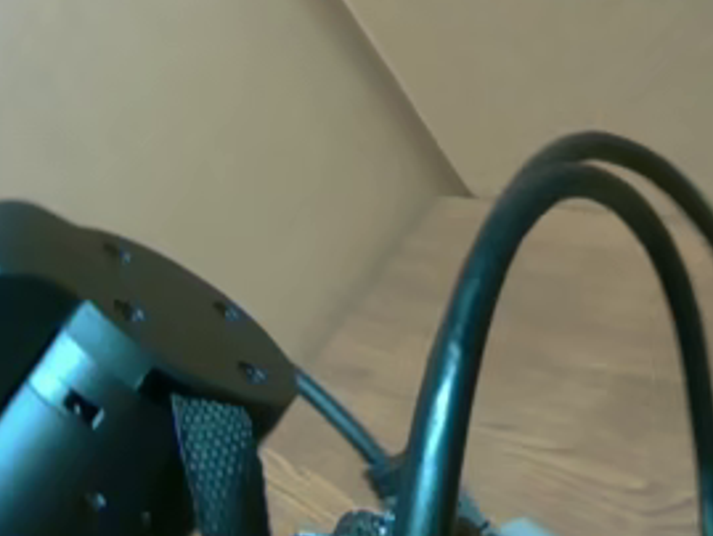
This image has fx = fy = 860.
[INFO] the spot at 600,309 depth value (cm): 78.6
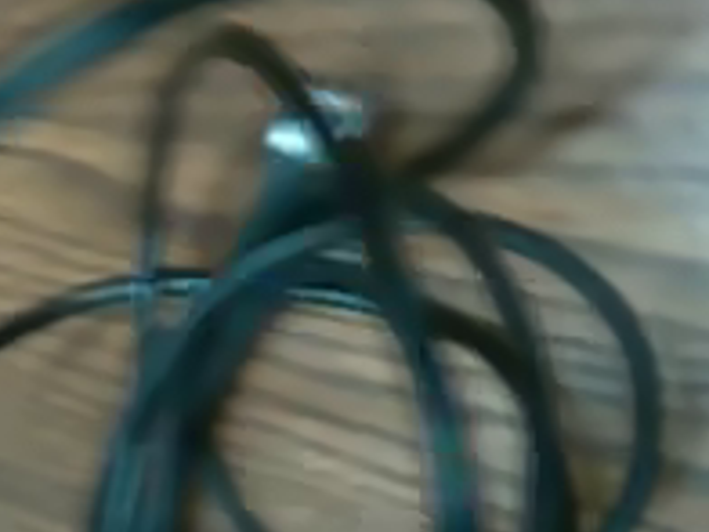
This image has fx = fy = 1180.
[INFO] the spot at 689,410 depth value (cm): 18.7
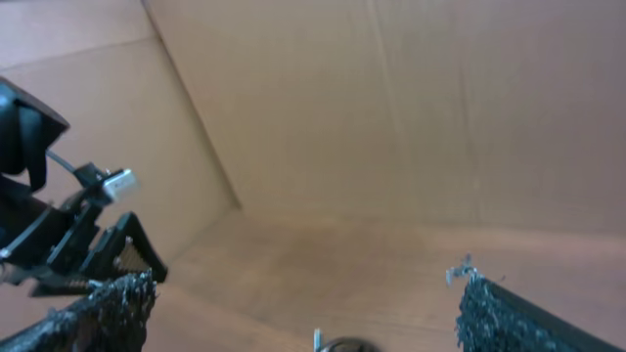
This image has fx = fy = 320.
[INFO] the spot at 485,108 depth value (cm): 57.3
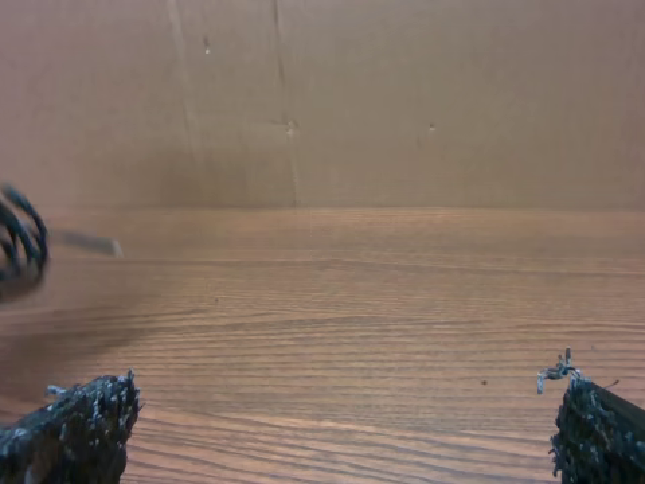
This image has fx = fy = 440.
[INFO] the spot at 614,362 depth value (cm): 31.9
